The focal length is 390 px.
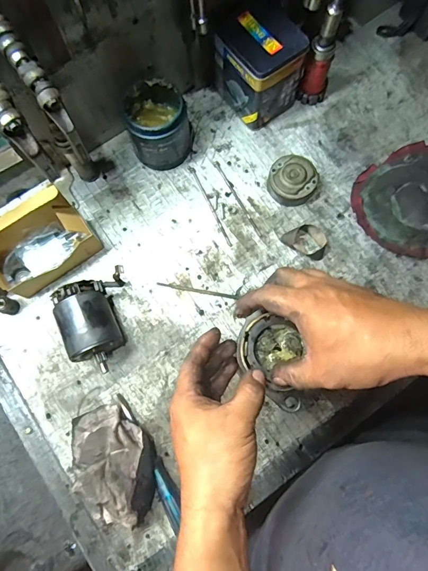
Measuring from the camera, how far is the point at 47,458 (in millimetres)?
531

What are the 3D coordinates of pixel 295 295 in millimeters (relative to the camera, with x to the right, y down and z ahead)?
(69, 9, 325)

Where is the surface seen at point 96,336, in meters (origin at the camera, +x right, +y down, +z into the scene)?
(-0.151, 0.065, 0.498)

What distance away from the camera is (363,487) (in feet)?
1.042

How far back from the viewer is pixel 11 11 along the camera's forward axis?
1.281 feet

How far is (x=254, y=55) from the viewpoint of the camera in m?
0.525

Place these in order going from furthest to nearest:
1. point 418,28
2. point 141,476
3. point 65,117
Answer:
point 418,28 > point 141,476 > point 65,117

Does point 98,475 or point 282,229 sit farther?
point 282,229

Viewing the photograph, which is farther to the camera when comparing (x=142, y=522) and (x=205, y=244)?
(x=205, y=244)

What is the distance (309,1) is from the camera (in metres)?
0.506

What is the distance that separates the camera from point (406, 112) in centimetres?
64.1

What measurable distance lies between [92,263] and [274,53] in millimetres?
398

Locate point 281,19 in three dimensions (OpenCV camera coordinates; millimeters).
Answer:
(96, -379, 550)

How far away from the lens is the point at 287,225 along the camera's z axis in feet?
1.969

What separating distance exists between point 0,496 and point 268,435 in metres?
0.388

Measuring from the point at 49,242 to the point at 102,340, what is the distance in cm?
16.6

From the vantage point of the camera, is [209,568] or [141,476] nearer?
[209,568]

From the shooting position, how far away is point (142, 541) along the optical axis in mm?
501

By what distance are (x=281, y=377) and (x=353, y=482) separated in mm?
107

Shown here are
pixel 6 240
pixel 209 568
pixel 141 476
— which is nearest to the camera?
pixel 209 568

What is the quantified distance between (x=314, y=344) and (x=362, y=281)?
310mm

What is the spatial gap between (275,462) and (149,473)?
17.0 centimetres

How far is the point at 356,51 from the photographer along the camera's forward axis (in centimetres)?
66.7
